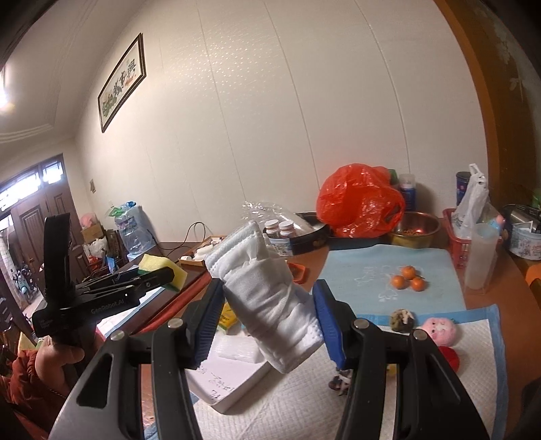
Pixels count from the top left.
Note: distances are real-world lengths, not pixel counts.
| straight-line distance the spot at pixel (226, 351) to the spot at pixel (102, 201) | 2986 mm. |
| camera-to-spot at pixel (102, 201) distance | 2224 mm. |
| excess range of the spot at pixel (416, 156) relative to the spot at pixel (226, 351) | 241 mm. |
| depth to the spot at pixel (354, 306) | 420 mm. |
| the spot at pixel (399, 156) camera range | 647 mm. |
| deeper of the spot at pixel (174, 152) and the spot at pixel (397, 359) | The spot at pixel (174, 152). |
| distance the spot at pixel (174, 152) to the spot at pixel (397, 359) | 1393 mm. |
